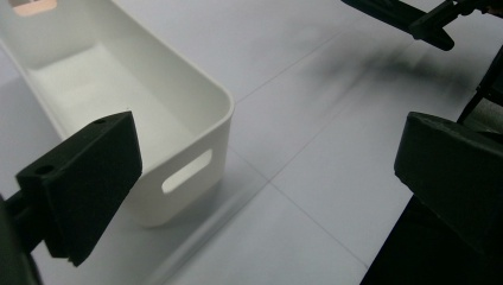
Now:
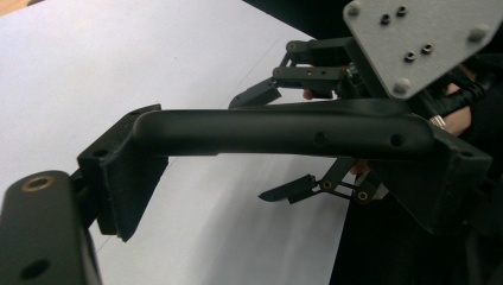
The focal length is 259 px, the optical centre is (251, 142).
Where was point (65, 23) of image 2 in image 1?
out of view
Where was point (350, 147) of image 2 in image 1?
moved
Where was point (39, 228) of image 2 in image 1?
on the gripper
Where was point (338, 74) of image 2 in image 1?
moved
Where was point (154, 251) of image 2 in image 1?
[290, 101]
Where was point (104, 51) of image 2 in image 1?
out of view
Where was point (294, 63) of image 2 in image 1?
moved
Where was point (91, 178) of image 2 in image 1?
on the gripper
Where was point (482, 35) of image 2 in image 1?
moved
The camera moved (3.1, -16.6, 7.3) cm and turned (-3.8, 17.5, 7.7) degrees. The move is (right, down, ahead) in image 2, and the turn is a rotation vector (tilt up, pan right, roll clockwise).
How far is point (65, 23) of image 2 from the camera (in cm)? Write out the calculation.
Same point in image 1: out of view, so can't triangulate
Estimated depth: about 35.5 cm
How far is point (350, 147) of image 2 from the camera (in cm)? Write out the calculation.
Same point in image 1: it moved, so can't triangulate
Estimated depth: about 6.8 cm
